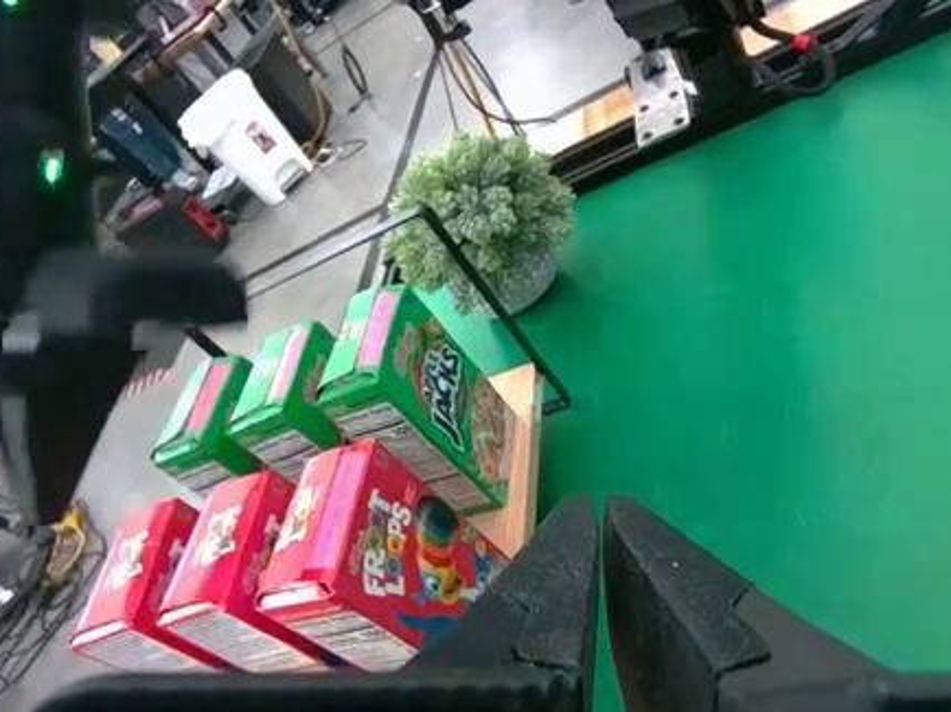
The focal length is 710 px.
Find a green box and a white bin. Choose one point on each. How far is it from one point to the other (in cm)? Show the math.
Green box: at (408, 395), depth ≈ 35.5 cm
White bin: at (228, 123), depth ≈ 352.1 cm
Difference across the image ≈ 201.3 cm
Depth difference = 352.1 - 35.5 = 316.6 cm
Distance = √(difference across the image² + depth difference²) = √(201.3² + 316.6²) = 375.2 cm
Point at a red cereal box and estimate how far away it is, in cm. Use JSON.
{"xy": [209, 612], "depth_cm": 29.1}
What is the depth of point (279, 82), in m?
3.830
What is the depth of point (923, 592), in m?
0.312
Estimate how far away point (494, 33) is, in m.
3.721
